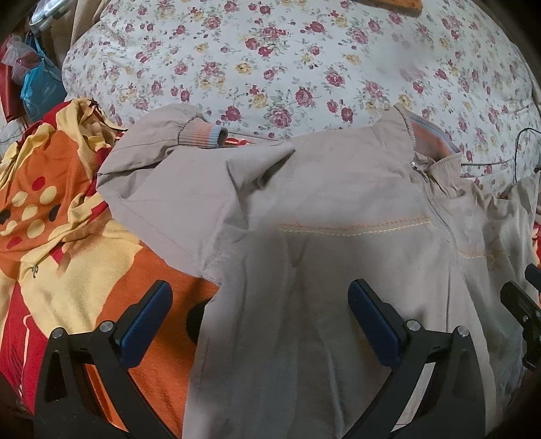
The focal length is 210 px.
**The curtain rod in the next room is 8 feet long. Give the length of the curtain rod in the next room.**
8 feet

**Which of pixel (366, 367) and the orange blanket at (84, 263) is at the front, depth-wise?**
Pixel (366, 367)

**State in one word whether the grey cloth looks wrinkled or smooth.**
Wrinkled

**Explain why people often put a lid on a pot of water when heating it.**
A lid traps heat and steam, so the water boils sooner.

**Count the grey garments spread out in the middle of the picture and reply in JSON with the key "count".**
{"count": 1}

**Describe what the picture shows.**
A grey garment with stitched seams lies spread over colourful fabrics, including an orange and yellow patterned one and a pale floral one, with dark gripper parts along the bottom edge.

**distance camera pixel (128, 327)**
2.5 in

